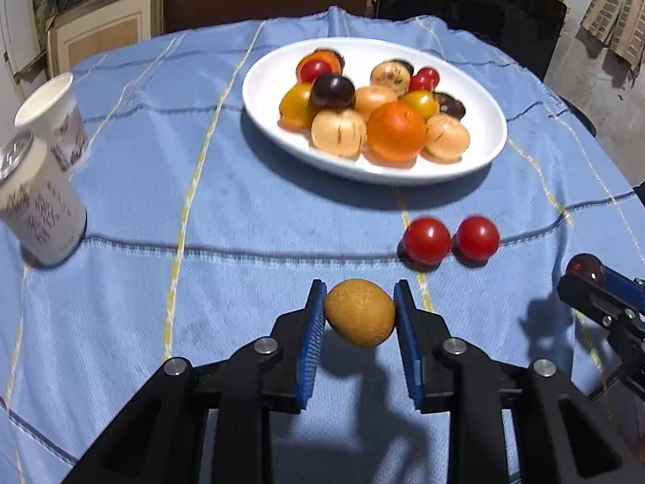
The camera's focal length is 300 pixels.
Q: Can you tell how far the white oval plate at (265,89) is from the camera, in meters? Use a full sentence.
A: The distance from the camera to the white oval plate at (265,89) is 0.261m.
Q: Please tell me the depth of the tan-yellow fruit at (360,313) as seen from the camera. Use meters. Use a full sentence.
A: The estimated depth of the tan-yellow fruit at (360,313) from the camera is 0.102m.
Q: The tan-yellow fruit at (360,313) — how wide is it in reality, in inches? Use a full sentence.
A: Measured across, the tan-yellow fruit at (360,313) comes to 1.1in.
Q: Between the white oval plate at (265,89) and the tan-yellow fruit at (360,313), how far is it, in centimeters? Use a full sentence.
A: The straight-line distance between the tan-yellow fruit at (360,313) and the white oval plate at (265,89) is 24.1cm.
